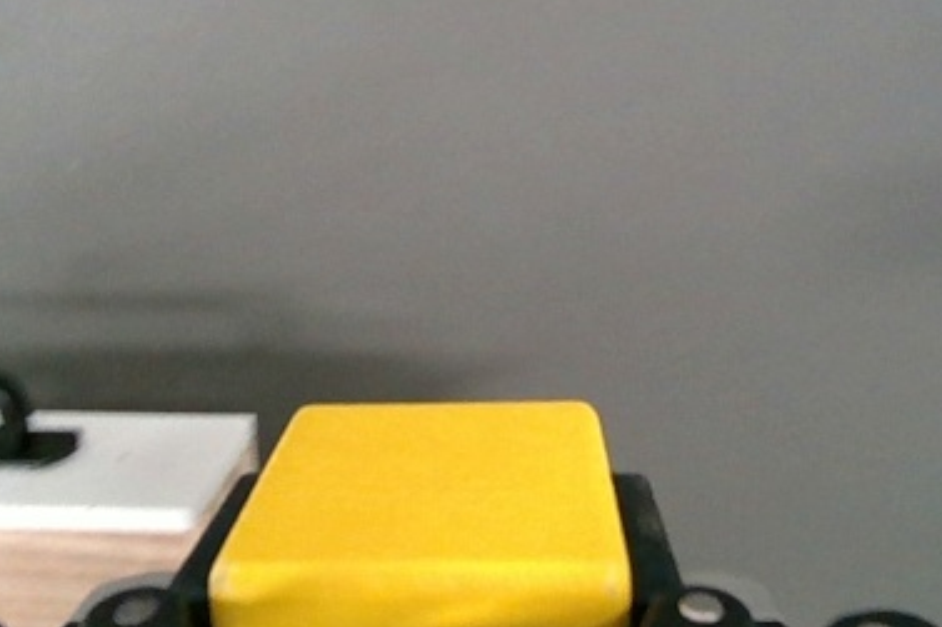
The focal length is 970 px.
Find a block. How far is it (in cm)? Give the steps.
Location: (421, 578)
Endpoints: (213, 597), (628, 597)
Size in the image = 628 - 213 = 415 px
Real size ≈ 4.8 cm
Depth = focal length × real size / size in the image = 970 × 4.8 / 415 = 11.2 cm
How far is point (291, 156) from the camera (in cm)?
49.8
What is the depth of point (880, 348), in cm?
51.7
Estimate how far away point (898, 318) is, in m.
0.51
